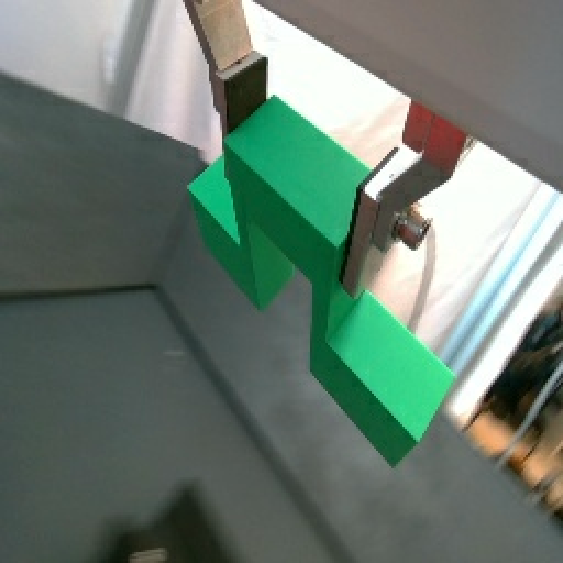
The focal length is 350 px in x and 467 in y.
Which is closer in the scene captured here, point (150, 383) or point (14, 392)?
point (14, 392)

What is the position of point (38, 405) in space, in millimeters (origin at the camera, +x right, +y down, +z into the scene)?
(-239, 92, 345)

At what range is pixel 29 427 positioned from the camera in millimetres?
326

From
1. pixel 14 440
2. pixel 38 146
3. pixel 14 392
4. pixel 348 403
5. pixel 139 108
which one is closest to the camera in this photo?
pixel 348 403

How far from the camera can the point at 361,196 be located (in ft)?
0.344

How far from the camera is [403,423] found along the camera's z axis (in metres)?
0.148

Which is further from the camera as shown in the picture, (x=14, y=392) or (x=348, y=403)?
(x=14, y=392)

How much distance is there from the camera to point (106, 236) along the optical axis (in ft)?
1.686

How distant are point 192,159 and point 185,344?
0.934 feet

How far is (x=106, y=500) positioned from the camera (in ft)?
1.047

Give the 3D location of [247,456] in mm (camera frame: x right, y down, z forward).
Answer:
(-36, 169, 448)

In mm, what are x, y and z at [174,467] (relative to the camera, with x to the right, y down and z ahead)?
(-111, 153, 381)

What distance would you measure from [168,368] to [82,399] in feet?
0.397

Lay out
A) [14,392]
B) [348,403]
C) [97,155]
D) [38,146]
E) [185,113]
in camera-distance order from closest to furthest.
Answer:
[348,403]
[14,392]
[38,146]
[97,155]
[185,113]

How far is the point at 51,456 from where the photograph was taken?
1.047 feet

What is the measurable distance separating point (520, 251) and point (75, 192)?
612mm

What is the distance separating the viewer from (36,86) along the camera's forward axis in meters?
0.441

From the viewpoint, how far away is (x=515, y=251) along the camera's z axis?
46.1 cm

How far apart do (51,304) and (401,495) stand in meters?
0.485

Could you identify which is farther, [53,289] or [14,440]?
[53,289]

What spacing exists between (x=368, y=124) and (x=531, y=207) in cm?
26.2

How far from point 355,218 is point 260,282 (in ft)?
0.316

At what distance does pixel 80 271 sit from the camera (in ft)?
1.573
